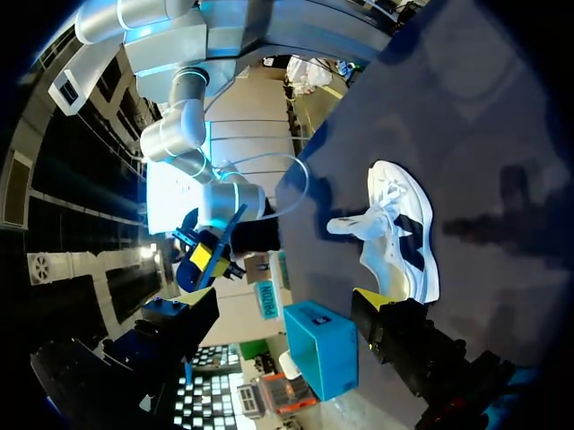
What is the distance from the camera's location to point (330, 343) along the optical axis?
0.457 metres

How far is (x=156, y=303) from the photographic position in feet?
0.231

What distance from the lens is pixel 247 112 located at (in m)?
2.333

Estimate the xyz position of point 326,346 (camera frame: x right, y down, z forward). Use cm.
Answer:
(11.8, 36.7, 45.1)

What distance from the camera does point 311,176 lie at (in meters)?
0.690

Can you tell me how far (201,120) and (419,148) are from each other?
512mm

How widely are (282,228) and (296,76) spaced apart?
1.970 m

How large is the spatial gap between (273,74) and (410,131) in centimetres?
291.8

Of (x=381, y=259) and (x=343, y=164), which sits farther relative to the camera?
(x=343, y=164)

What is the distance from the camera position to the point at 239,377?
5233 mm

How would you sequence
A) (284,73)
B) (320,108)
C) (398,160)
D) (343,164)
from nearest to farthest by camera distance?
(398,160)
(343,164)
(320,108)
(284,73)

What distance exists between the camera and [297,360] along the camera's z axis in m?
0.723

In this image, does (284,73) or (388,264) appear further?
(284,73)

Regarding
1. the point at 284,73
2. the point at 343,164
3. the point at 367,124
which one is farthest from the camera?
the point at 284,73

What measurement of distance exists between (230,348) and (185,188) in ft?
20.774

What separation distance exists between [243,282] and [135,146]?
591.2cm

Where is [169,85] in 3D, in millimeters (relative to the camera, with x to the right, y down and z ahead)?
(-391, -455, 433)

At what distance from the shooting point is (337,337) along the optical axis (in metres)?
0.468

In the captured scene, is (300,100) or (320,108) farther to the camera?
(300,100)

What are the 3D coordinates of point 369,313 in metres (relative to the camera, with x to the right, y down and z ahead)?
(0.040, 0.044, 0.075)

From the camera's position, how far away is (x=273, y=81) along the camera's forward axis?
97.66 inches

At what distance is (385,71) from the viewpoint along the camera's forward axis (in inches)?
10.57

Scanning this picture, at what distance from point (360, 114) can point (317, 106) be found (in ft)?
6.317
